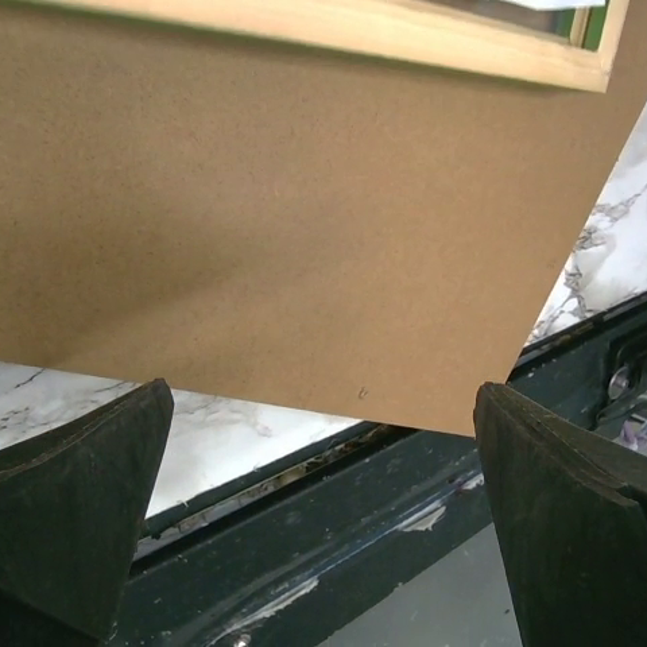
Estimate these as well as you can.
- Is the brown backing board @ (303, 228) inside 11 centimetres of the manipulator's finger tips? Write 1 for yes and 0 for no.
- 1
